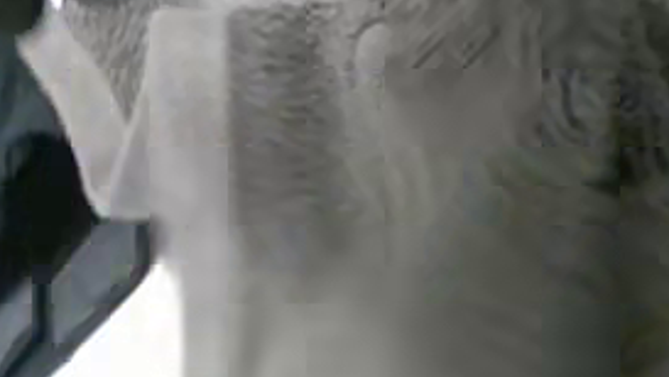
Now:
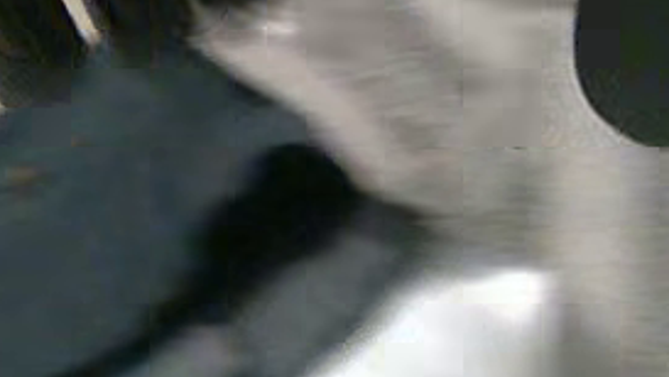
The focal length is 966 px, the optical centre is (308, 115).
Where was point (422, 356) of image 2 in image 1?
[159, 320]
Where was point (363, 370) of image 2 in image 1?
[119, 333]
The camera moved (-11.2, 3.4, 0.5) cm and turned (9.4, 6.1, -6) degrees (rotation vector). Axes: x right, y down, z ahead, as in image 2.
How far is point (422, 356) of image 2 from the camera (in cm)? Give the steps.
Match in image 1: (159, 320)
Lens distortion: small
Without the rotation = (159, 320) rotated by (-9.4, -6.1, 6) degrees = (10, 476)
Parallax in x = 10 - 422 = -412 px
Pixels from centre = 10 - 308 = -298 px
Depth = (focal length * move right - pixels from centre * move ahead) / parallax = (966 * (-11.2) - (-298) * 0.5) / (-412) = (-10819.2 - (-149)) / (-412) = -10670.2 / (-412) = 25.9 cm
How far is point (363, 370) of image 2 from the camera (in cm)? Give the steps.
Match in image 1: (119, 333)
Lens distortion: small
Without the rotation = (119, 333) rotated by (-9.4, -6.1, 6) degrees = (-36, 488)
Parallax in x = -36 - 363 = -399 px
Pixels from centre = -36 - 308 = -344 px
Depth = (focal length * move right - pixels from centre * move ahead) / parallax = (966 * (-11.2) - (-344) * 0.5) / (-399) = (-10819.2 - (-172)) / (-399) = -10647.2 / (-399) = 26.7 cm
